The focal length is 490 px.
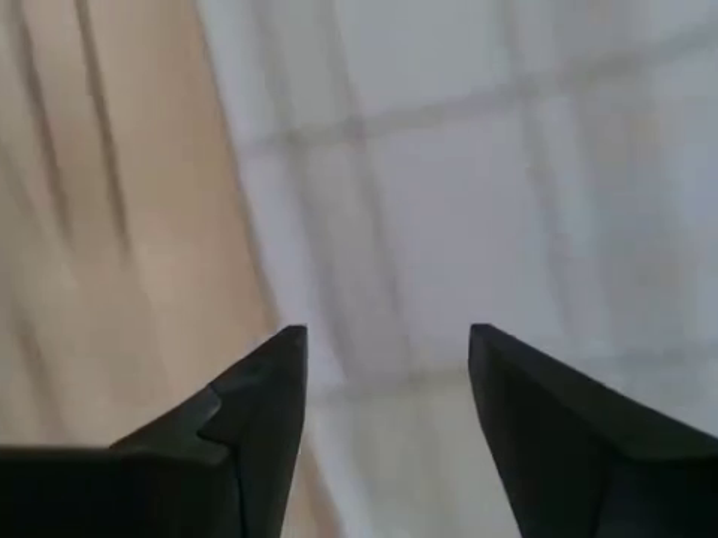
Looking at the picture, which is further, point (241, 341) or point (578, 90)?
point (241, 341)

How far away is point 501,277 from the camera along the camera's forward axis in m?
0.150

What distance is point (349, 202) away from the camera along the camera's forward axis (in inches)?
6.36

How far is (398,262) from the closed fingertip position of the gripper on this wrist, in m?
0.055

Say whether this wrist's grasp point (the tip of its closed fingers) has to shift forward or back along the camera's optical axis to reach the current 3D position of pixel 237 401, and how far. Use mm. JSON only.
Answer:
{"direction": "back", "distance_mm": 41}

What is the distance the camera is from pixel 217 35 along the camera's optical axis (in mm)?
165

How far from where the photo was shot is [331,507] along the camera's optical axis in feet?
0.615

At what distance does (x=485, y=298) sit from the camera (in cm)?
15.3

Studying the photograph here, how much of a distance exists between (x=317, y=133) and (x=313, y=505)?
0.140m

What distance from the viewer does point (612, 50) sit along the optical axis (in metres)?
0.130

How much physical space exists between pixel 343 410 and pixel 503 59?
127mm

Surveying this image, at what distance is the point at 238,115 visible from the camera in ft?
0.549

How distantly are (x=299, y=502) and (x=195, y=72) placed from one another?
0.167 meters

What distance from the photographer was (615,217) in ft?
0.449

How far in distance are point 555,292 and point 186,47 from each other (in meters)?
0.148

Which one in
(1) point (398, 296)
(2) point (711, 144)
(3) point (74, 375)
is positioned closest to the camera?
(2) point (711, 144)

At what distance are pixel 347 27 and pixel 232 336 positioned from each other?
115mm

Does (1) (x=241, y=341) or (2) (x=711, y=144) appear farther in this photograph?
(1) (x=241, y=341)

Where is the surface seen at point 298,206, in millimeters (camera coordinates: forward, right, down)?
(167, -21, -21)

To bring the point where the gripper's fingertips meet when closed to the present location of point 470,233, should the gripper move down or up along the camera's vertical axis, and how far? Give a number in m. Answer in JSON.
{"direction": "up", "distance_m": 0.030}

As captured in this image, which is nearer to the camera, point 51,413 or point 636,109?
point 636,109

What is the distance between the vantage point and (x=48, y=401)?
227mm

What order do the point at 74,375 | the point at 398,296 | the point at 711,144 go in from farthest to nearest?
1. the point at 74,375
2. the point at 398,296
3. the point at 711,144

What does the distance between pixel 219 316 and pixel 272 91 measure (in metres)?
0.084

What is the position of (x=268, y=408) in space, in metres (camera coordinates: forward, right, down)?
(0.069, -0.013, 0.020)

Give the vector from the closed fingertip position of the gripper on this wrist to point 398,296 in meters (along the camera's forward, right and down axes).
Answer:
(0.053, 0.005, -0.010)

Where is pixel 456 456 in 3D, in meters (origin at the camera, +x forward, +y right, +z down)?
(0.169, 0.034, 0.065)
